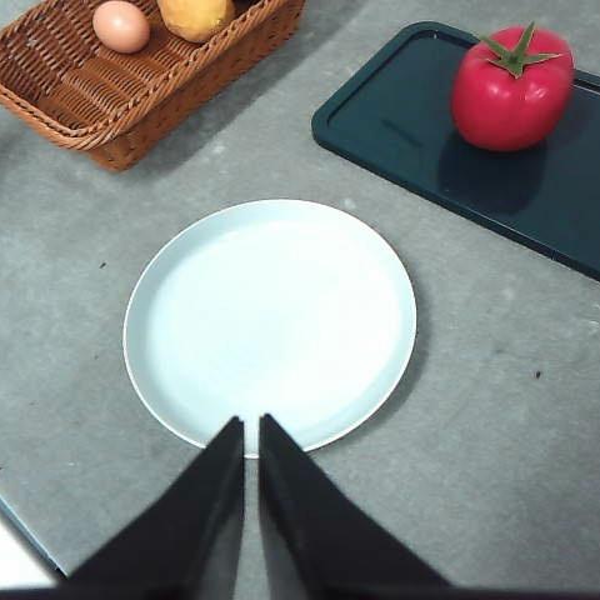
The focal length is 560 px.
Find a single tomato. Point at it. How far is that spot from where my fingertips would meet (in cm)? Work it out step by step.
Where the fingertips would meet: pixel (253, 433), depth ~ 12.3 cm
Single tomato: pixel (510, 88), depth ~ 35.8 cm
Ahead = object depth - fingertip depth = 35.8 - 12.3 = 23.5 cm
Right of the fingertips ~ 16.4 cm
Down from the fingertips ~ -16.3 cm
Straight-line distance = sqrt(ahead**2 + right**2 + down**2) = sqrt(23.5**2 + 16.4**2 + (-16.3)**2) = 33.0 cm
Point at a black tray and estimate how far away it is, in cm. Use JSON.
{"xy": [401, 125], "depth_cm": 44.0}
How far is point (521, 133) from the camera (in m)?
0.372
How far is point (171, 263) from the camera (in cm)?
40.0
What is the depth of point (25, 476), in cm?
34.9
